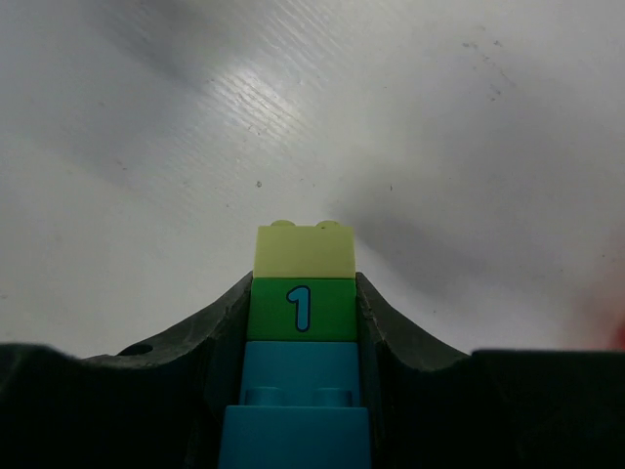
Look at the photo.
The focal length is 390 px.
Could you tell me how long the square pale yellow brick seen at [291, 251] is in the real world (centimetres)? Use a full sentence.
Tip to tip, the square pale yellow brick seen at [291, 251] measures about 3 centimeters.

how far between the square pale yellow brick seen at [291, 251] and the small green brick seen at [289, 308]
Give it in centimetres. Use a full sentence.
The estimated distance from the small green brick seen at [289, 308] to the square pale yellow brick seen at [291, 251] is 2 centimeters.

Say the depth of the small green brick seen at [289, 308]. Give it in centimetres. Use a full sentence.
The small green brick seen at [289, 308] is at a depth of 12 centimeters.

Estimate the camera's range to the square pale yellow brick seen at [291, 251]. Give it in centimetres. Use a full sentence.
The square pale yellow brick seen at [291, 251] lies at roughly 13 centimeters from the camera.

